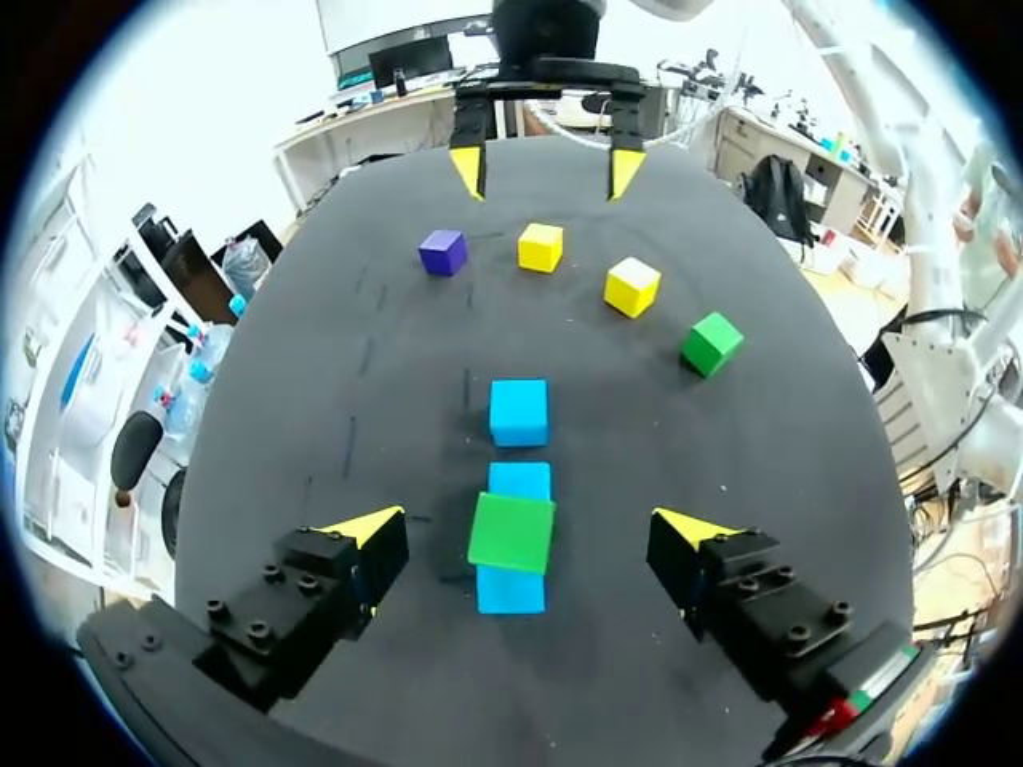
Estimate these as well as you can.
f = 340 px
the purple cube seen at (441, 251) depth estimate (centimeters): 27
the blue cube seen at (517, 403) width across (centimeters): 3
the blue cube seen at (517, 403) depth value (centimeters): 19
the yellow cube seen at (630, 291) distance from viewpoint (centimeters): 23
